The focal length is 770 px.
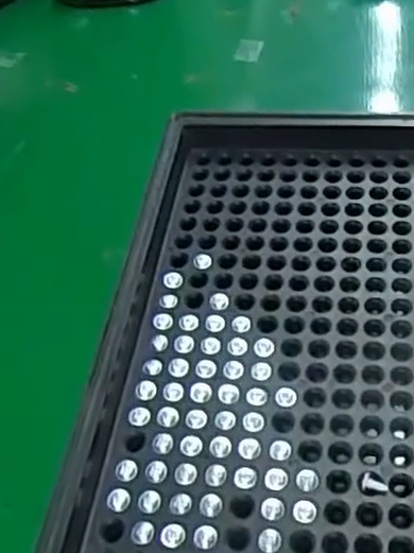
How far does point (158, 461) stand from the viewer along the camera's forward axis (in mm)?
157

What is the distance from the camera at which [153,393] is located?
0.167m

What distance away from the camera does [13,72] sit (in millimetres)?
275

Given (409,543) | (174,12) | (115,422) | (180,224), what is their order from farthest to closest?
(174,12), (180,224), (115,422), (409,543)

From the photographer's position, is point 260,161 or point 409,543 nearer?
point 409,543

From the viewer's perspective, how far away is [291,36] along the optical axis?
26.8cm

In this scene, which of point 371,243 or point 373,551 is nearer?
point 373,551

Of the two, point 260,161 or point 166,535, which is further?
point 260,161

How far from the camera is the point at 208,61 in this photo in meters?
0.261

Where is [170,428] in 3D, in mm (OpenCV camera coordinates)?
(-7, 31, 162)

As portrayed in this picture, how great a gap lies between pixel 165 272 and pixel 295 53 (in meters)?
0.116

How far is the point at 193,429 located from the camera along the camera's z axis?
0.160 meters

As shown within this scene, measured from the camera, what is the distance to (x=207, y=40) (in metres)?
0.267

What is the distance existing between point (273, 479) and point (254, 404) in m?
0.017

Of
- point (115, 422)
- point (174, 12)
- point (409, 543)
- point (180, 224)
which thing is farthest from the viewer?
point (174, 12)

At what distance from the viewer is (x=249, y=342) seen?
17.1 cm

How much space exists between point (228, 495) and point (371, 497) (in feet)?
0.089

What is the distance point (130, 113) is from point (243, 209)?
0.252 ft

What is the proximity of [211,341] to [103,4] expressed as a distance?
174 millimetres

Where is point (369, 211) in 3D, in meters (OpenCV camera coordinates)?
(0.041, -0.016, 0.189)

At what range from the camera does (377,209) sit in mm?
189

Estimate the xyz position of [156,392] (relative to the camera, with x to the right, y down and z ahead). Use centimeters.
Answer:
(-1.0, 2.4, 16.8)
